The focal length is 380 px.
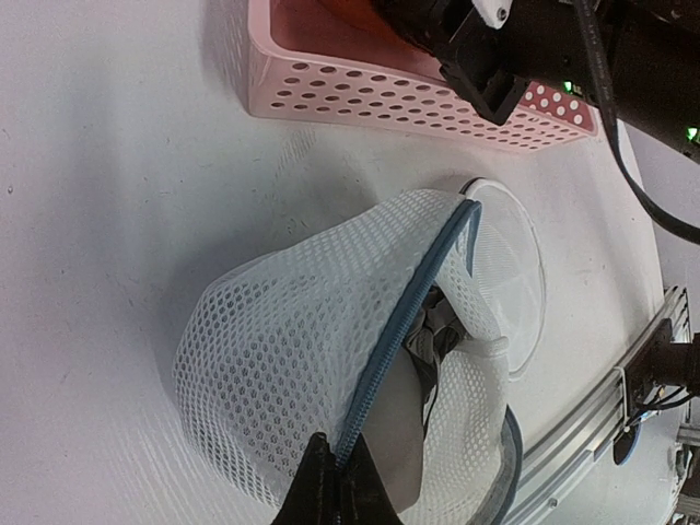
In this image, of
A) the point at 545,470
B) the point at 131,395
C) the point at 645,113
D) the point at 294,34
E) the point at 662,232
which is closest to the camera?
the point at 645,113

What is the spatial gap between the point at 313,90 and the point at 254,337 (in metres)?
0.139

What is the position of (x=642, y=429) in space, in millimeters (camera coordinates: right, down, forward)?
(451, 258, 390)

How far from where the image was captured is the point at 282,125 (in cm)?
23.9

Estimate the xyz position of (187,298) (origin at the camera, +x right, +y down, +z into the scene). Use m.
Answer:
(-0.089, 0.024, 0.204)

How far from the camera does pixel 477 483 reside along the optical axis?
0.165 metres

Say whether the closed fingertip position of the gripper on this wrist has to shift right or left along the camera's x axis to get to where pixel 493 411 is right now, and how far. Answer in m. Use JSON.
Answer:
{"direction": "right", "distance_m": 0.082}

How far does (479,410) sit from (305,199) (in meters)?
0.165

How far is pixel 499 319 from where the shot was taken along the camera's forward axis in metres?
0.280

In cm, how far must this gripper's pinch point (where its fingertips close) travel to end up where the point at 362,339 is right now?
3.2

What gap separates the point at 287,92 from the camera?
7.71 inches

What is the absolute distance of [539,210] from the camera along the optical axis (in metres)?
0.333

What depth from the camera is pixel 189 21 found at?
0.721 ft

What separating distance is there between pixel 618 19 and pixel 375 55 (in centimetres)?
20.3

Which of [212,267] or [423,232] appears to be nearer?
[423,232]

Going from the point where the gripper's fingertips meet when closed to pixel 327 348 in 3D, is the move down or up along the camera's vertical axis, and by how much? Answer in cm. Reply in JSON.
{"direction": "up", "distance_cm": 2.6}

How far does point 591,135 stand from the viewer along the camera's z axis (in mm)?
256

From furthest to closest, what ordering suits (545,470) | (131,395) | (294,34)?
(545,470) > (294,34) > (131,395)

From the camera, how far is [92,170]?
0.188 m

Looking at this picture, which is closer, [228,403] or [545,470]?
[228,403]

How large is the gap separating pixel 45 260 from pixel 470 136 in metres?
0.316

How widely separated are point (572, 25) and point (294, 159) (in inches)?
7.15

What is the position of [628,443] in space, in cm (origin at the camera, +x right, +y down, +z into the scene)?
(39.4, 25.6, 36.2)

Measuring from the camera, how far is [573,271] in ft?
1.140

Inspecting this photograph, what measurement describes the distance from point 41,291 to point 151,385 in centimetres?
8.7

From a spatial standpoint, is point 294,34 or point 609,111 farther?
point 294,34

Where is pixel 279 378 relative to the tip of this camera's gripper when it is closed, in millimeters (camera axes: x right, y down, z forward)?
(-19, -14, 21)
